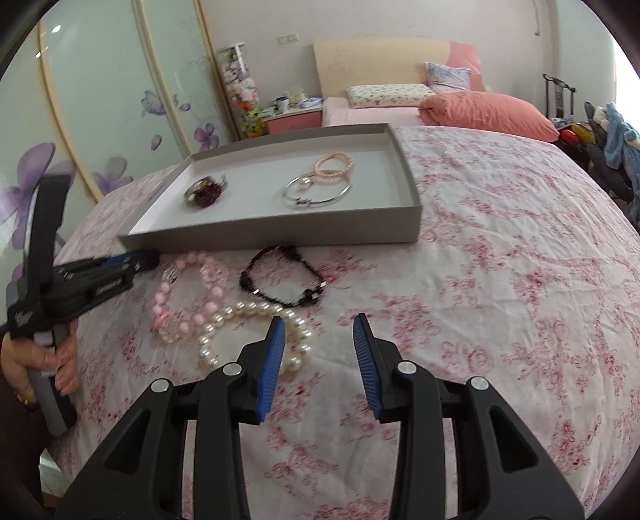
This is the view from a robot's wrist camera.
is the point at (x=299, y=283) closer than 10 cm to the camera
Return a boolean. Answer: false
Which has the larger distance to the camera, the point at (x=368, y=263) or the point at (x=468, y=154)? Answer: The point at (x=468, y=154) is deeper.
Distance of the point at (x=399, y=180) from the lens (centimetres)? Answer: Approximately 23.8 cm.
